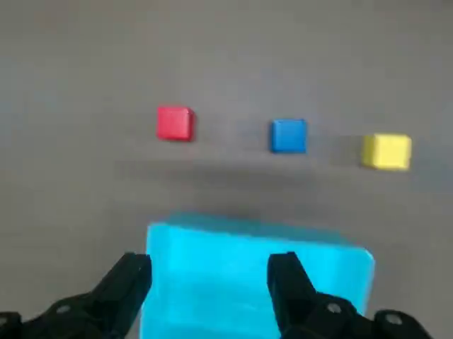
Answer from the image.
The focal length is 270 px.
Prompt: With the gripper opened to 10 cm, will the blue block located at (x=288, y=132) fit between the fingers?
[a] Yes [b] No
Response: a

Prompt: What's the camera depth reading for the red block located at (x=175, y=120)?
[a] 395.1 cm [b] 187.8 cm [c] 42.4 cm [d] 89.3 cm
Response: c

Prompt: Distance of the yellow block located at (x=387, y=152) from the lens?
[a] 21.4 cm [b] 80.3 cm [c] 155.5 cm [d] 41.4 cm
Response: d

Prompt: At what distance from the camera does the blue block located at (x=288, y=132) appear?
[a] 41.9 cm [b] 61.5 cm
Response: a

